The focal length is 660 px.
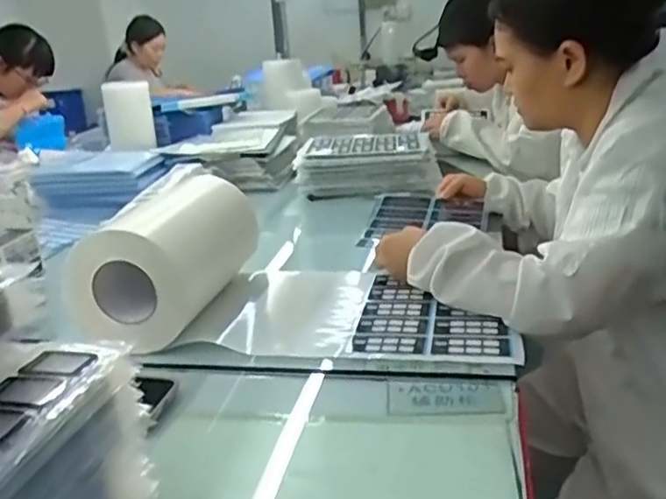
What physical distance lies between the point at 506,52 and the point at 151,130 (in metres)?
1.175

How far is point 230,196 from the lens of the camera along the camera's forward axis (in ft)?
3.109

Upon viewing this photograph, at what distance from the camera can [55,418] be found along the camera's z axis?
17.40 inches

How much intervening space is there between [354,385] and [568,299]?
10.51 inches

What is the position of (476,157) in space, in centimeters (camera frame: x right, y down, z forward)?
(35.8, -23.1, 165.0)

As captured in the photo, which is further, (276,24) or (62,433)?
(276,24)

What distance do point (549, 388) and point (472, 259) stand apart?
391 mm

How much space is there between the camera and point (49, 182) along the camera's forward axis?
5.121 ft

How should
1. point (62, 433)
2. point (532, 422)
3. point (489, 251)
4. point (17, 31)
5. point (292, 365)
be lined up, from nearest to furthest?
point (62, 433), point (292, 365), point (489, 251), point (532, 422), point (17, 31)

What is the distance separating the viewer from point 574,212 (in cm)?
81.9

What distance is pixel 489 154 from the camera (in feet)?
5.229

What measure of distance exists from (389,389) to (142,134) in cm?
137.1

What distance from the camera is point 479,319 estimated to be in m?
0.813

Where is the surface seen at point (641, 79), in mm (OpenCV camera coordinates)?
(482, -266, 1030)

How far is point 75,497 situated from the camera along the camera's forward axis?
47.8cm

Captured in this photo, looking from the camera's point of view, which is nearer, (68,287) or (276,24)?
(68,287)

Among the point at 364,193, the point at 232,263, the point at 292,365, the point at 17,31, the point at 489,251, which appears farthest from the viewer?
the point at 17,31

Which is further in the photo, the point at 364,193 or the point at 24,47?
the point at 24,47

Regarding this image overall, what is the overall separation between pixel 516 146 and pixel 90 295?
3.515 ft

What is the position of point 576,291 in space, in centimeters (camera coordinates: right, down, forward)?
(27.8, 4.9, 75.4)

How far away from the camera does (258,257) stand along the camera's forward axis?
1656 mm

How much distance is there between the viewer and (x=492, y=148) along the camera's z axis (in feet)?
5.126

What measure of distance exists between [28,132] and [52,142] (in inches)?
3.74
